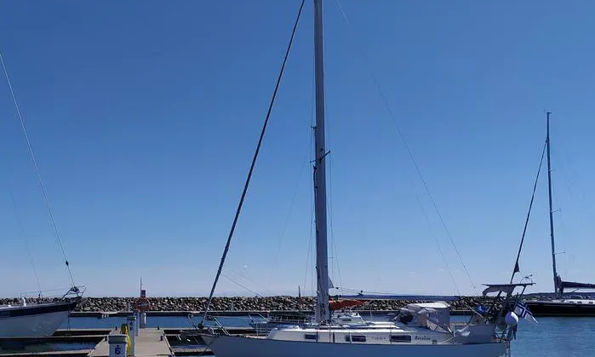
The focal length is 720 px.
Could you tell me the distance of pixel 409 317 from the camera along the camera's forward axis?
95.5 feet

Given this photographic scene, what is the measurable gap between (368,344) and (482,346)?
493 centimetres

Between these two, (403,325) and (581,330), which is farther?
(581,330)

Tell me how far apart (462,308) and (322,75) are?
54.9 metres

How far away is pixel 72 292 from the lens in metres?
39.1

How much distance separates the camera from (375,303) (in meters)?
76.1

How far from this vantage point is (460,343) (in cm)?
2680

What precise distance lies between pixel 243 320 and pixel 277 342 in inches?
1545

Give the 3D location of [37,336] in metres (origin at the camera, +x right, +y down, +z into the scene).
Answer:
(-13.81, 8.40, 37.20)

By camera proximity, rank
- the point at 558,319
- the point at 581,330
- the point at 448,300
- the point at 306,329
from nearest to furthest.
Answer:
the point at 306,329, the point at 448,300, the point at 581,330, the point at 558,319

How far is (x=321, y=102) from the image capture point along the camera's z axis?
27481mm

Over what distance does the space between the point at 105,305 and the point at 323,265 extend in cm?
5590

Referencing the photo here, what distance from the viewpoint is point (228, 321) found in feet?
199

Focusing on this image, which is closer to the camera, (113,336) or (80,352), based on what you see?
(113,336)

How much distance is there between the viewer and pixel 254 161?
28.3m

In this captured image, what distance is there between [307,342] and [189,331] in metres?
13.0

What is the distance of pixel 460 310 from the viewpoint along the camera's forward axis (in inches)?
2888

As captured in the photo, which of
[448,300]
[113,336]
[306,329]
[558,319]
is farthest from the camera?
[558,319]

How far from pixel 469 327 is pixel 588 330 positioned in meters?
33.0

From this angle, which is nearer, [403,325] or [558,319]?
[403,325]

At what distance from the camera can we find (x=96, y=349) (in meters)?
25.8

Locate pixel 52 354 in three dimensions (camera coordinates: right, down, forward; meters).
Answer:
(-9.44, 6.76, 26.98)

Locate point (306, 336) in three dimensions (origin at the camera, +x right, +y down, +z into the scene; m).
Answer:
(0.25, 5.30, 24.45)
